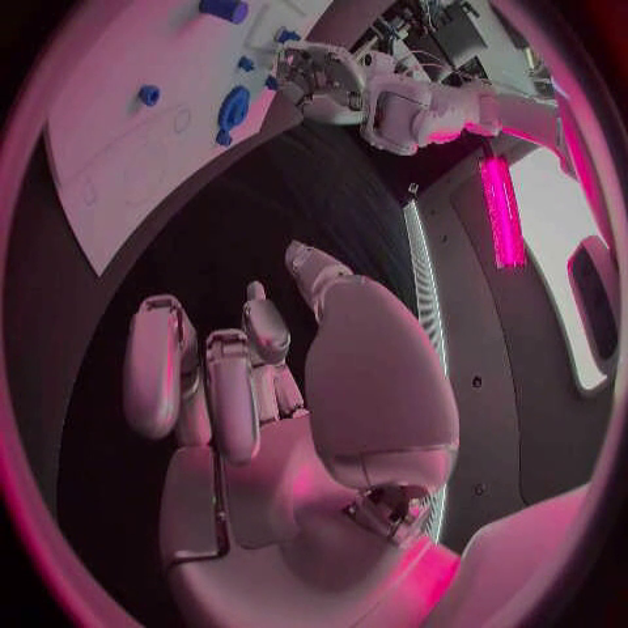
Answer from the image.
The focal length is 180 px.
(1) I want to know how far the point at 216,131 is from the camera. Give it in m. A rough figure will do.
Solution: 0.19 meters, roughly.
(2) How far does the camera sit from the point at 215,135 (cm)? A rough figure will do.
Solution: Its depth is about 20 centimeters.
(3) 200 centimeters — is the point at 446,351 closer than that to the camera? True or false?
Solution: True
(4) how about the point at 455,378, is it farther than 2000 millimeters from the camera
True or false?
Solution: False
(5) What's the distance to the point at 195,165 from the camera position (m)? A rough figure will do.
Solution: It's 0.20 meters away.
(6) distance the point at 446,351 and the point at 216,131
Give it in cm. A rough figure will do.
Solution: They're about 177 centimeters apart.
